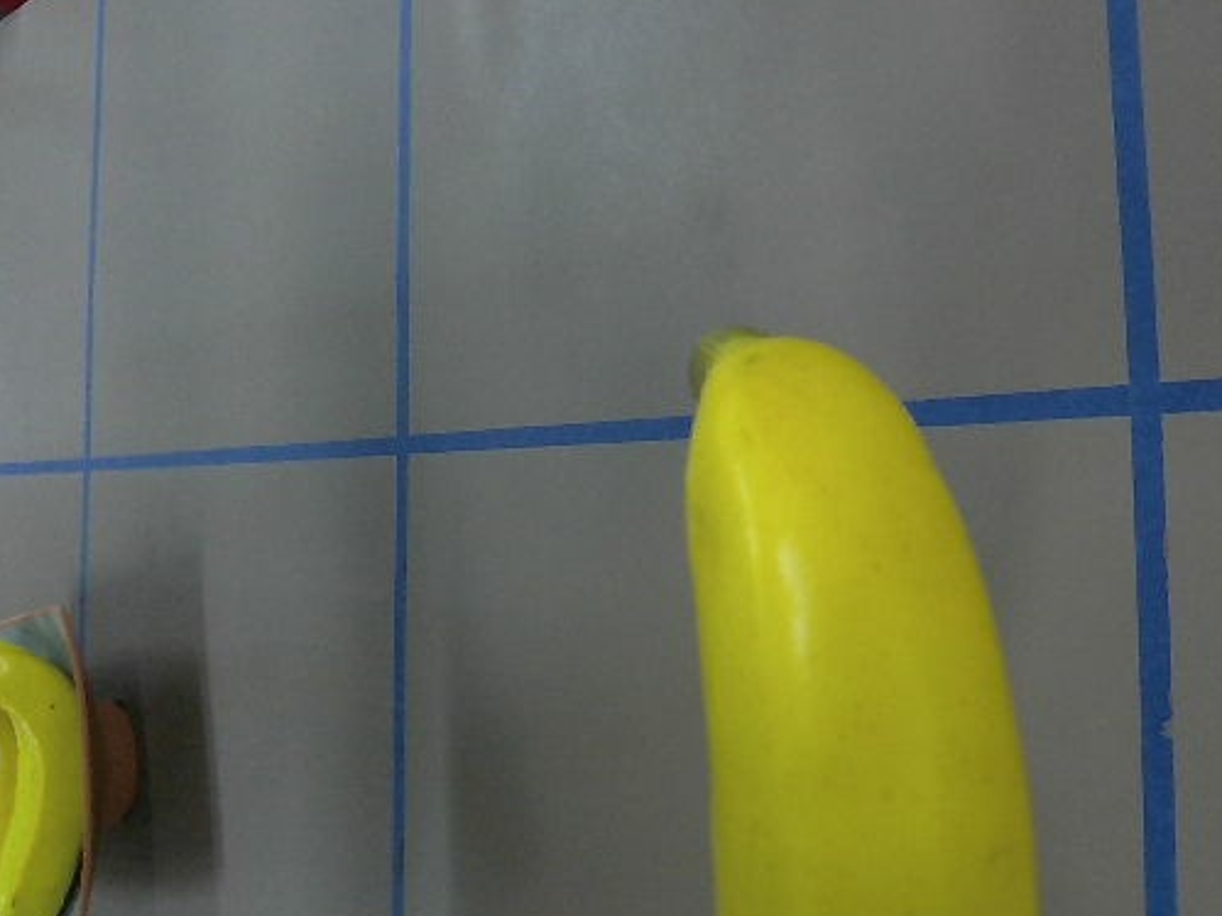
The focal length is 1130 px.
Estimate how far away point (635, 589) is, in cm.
49.5
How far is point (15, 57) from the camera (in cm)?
97.2
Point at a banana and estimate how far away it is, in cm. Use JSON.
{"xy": [873, 826], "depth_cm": 12.8}
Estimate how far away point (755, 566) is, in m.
0.141
